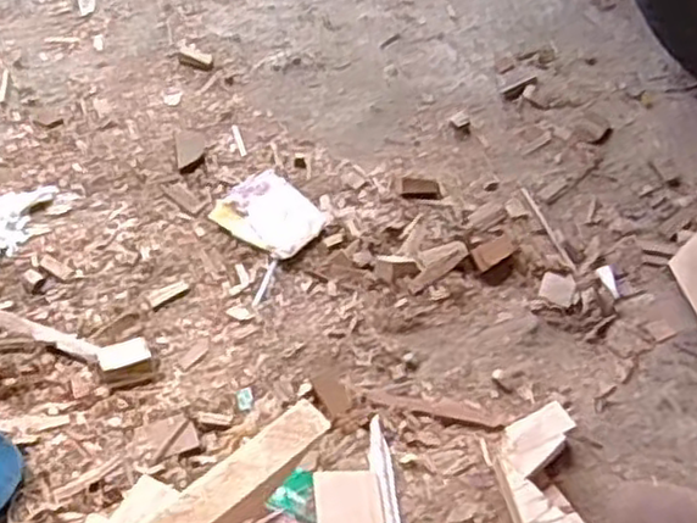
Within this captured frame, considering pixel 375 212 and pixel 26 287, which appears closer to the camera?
pixel 26 287

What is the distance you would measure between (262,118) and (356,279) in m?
0.229

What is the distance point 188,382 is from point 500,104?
475mm

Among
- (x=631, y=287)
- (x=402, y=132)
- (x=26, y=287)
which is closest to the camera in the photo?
(x=26, y=287)

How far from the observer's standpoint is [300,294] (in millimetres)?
772

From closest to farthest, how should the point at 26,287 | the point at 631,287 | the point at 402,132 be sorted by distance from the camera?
1. the point at 26,287
2. the point at 631,287
3. the point at 402,132

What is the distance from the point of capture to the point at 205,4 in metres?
0.976

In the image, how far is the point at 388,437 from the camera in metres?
0.697

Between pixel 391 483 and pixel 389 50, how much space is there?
0.517 metres

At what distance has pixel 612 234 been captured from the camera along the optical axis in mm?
863

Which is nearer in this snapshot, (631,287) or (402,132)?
(631,287)

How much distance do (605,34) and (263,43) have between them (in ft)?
1.353

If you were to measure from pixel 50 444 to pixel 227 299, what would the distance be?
19.8 centimetres

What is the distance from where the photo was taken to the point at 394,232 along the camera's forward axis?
2.698 feet

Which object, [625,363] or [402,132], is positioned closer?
[625,363]

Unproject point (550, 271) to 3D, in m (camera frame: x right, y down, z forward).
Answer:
(0.189, 0.008, 0.822)

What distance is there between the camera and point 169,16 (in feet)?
3.147

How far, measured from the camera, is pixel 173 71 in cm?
91.7

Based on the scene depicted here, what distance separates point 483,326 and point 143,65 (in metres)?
0.467

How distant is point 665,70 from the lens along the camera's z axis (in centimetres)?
99.4

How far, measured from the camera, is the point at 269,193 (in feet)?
2.727

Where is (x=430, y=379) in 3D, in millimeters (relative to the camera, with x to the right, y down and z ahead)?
(69, 101, 740)

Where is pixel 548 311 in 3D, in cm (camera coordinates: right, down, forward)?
(18.0, 4.4, 79.1)
